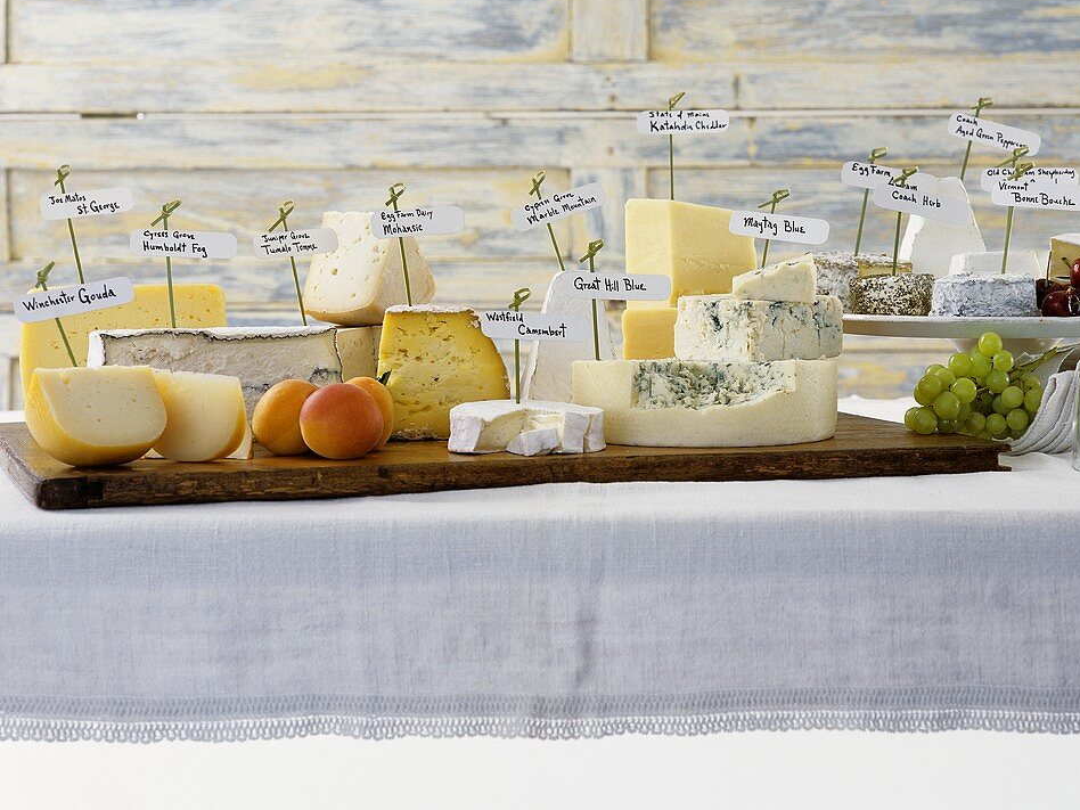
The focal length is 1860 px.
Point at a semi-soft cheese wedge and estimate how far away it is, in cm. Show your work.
Position in the image: (712, 401)
Endpoints: (574, 397), (837, 403)
Span in pixels = sqrt((837 - 574)^2 + (403 - 397)^2) = 263 px
True span ≈ 17.5 cm
Depth = focal length * true span / span in pixels = 1860 * 17.5 / 263 = 123.8 cm
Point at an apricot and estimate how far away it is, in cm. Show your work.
Position in the image: (341, 422)
Endpoints: (301, 419), (383, 424)
Span in pixels = sqrt((383 - 301)^2 + (424 - 419)^2) = 82 px
True span ≈ 5.1 cm
Depth = focal length * true span / span in pixels = 1860 * 5.1 / 82 = 115.7 cm
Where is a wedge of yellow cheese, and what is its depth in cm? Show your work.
Position in the image: (120, 318)
Endpoints: (19, 350), (222, 295)
Span in pixels = sqrt((222 - 19)^2 + (350 - 295)^2) = 210 px
True span ≈ 16.5 cm
Depth = focal length * true span / span in pixels = 1860 * 16.5 / 210 = 146.1 cm
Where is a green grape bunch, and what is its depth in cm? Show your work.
Position in the image: (978, 394)
Endpoints: (905, 412), (1055, 352)
Span in pixels = sqrt((1055 - 905)^2 + (412 - 352)^2) = 162 px
True span ≈ 11.3 cm
Depth = focal length * true span / span in pixels = 1860 * 11.3 / 162 = 129.7 cm
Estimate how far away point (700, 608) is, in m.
1.070
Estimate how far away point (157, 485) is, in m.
1.113
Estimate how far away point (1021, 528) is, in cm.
107.7
